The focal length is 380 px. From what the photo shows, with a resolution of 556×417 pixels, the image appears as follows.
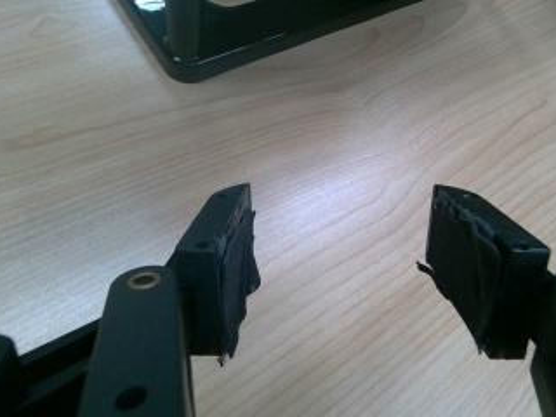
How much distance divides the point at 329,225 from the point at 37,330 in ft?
0.409

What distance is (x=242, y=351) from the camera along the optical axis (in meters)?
0.153

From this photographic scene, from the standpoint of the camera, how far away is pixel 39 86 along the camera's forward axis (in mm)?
180

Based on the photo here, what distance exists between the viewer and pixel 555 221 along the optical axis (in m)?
0.212

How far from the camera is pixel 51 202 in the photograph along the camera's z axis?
0.161 meters

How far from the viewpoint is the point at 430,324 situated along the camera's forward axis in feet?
0.568

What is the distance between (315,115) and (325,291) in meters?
0.095

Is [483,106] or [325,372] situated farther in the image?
[483,106]

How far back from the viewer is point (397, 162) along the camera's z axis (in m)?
0.205

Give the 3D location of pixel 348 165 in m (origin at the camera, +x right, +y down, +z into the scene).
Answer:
(0.038, -0.022, 0.198)

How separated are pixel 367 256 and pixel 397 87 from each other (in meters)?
0.112

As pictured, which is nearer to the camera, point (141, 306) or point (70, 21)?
point (141, 306)

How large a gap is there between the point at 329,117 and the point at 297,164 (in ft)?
0.120

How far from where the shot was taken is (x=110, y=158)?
0.173m

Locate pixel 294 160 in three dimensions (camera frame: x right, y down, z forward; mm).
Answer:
(9, -24, 192)

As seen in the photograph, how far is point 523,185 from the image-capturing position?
21.8 centimetres

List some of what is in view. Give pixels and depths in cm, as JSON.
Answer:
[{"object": "rack", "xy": [223, 40], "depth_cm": 19.8}]

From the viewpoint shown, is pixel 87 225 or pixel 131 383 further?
pixel 87 225
